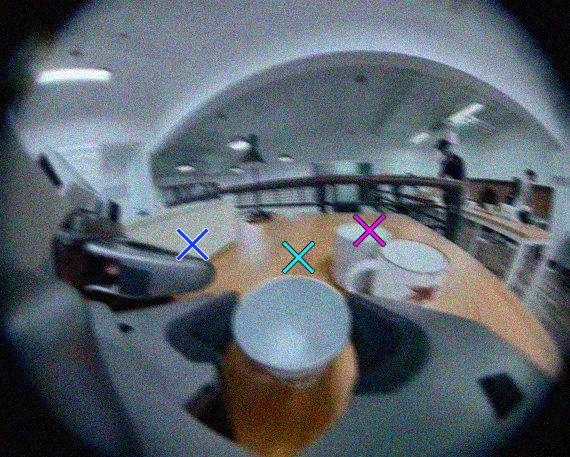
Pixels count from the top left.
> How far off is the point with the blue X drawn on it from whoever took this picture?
25.5 centimetres.
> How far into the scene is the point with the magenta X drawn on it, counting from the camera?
18.9 centimetres.
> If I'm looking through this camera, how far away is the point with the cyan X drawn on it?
30.8 centimetres.
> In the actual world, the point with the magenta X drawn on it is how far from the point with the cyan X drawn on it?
17.1 centimetres.
